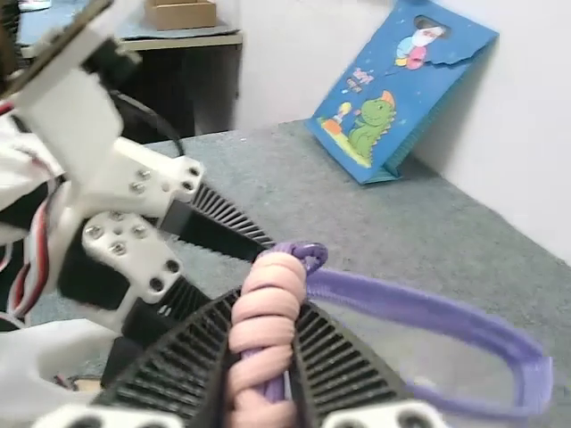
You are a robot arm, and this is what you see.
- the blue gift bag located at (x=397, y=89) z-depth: 58.1 centimeters
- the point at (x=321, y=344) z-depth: 9.8 centimeters
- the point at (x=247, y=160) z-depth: 63.9 centimeters
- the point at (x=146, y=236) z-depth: 16.8 centimeters
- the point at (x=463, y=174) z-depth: 59.6 centimeters
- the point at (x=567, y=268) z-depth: 49.1 centimeters
